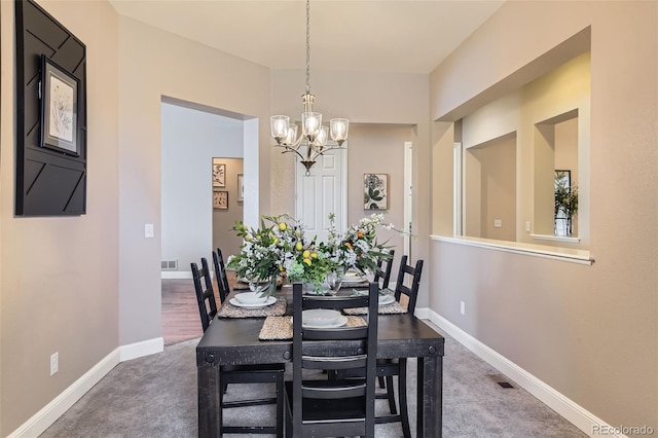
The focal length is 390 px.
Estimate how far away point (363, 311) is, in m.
2.11
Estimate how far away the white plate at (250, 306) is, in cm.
220.1
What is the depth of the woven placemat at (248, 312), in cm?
209.8
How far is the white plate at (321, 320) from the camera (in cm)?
177.0
